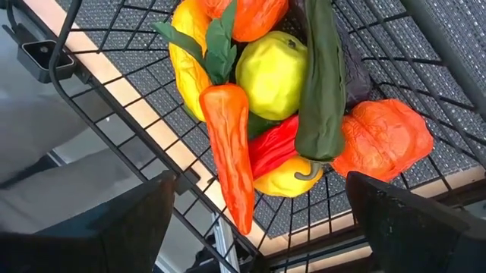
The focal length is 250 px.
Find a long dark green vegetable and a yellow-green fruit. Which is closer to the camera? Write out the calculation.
Long dark green vegetable: at (320, 139), depth: about 17.2 cm
Yellow-green fruit: at (272, 63), depth: about 19.2 cm
Depths: 17.2 < 19.2
Closer to the camera: long dark green vegetable
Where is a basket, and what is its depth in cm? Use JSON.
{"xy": [444, 86], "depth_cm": 21.6}
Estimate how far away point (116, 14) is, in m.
0.191
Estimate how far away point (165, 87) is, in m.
0.315
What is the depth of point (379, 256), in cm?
8.7
